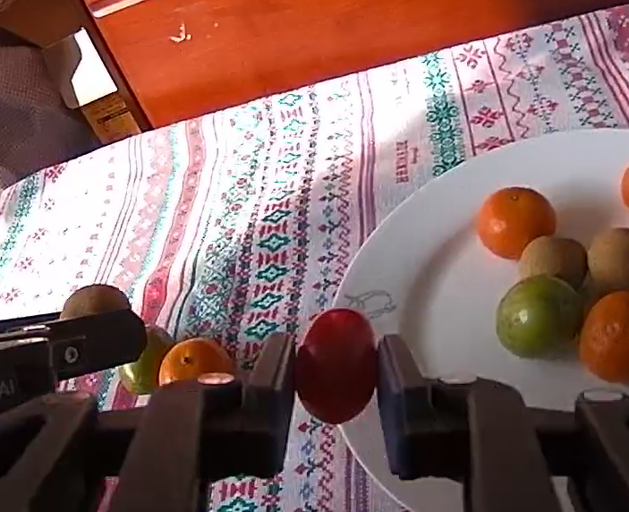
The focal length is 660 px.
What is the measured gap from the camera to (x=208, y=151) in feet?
1.427

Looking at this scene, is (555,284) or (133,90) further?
(133,90)

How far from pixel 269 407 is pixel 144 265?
0.958ft

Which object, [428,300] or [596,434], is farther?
[428,300]

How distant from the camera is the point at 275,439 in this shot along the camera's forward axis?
0.097m

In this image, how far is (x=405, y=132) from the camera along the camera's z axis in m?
0.377

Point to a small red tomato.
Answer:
(335, 375)

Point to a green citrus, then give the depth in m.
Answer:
[537,317], 0.222 m

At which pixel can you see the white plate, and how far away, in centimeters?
(413, 243), 29.7 centimeters

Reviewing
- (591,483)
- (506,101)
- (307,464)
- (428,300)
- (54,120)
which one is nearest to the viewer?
(591,483)

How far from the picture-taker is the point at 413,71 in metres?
0.402

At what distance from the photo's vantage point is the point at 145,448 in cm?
7.8

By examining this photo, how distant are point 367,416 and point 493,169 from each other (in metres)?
0.140

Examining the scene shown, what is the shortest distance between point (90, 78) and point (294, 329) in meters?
0.427

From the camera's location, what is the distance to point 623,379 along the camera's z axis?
208 millimetres

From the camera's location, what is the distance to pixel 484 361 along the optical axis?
24.8cm

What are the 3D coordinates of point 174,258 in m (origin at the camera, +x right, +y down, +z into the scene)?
(-0.079, 0.002, 0.370)

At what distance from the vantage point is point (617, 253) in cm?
23.0

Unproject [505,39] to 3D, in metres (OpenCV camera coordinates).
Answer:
(0.118, -0.132, 0.385)

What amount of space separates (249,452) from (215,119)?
36.6 cm
